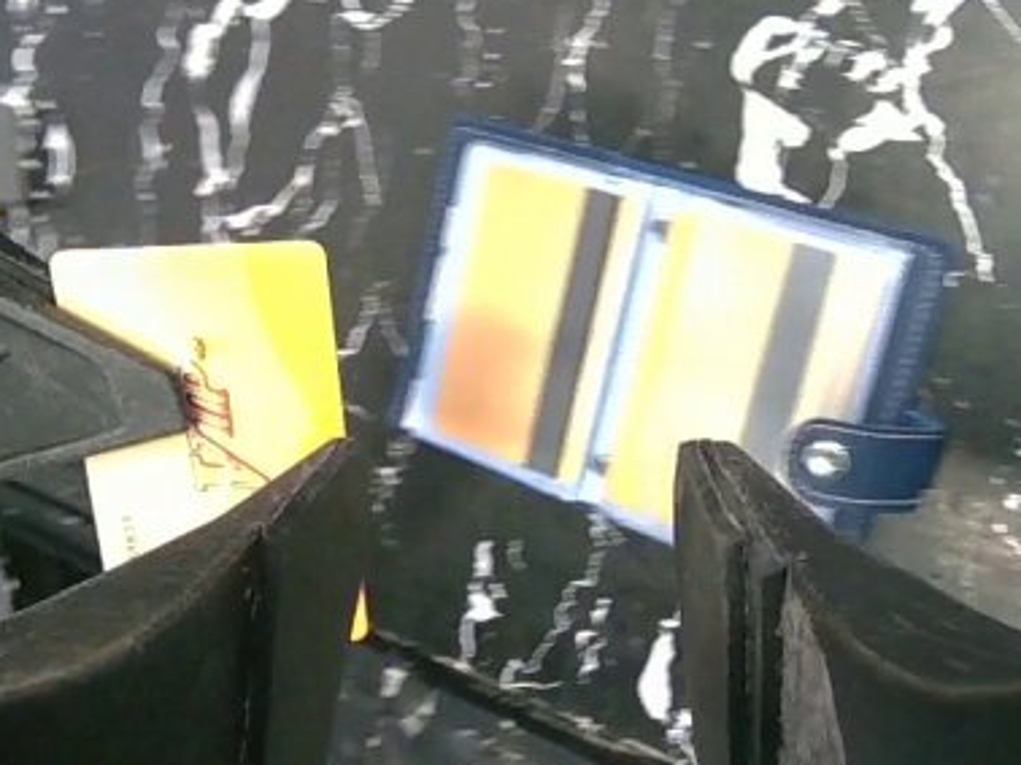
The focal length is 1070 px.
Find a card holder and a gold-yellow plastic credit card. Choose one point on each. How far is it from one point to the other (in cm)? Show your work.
Card holder: at (619, 309), depth: about 30.1 cm
Gold-yellow plastic credit card: at (230, 314), depth: about 19.9 cm
Gap in the image plane: about 7.7 cm
Depth gap = 30.1 - 19.9 = 10.2 cm
Distance = sqrt(gap in the image plane^2 + depth gap^2) = sqrt(7.7^2 + 10.2^2) = 12.8 cm
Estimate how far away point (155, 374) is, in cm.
19.8
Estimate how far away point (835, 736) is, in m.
0.073
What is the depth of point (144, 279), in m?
0.198
